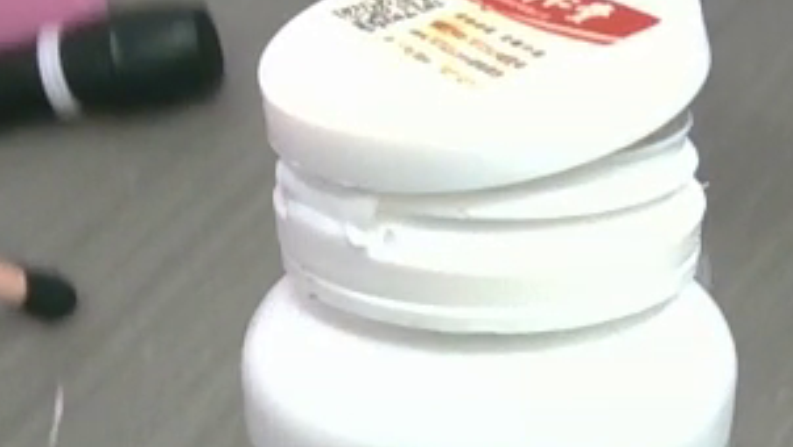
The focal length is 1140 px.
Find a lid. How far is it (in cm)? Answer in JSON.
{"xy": [468, 74], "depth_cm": 8.9}
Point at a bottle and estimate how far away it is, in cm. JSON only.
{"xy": [492, 351], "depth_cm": 9.5}
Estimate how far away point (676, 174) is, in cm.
9.6
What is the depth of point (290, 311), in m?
0.102
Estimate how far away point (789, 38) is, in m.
0.495
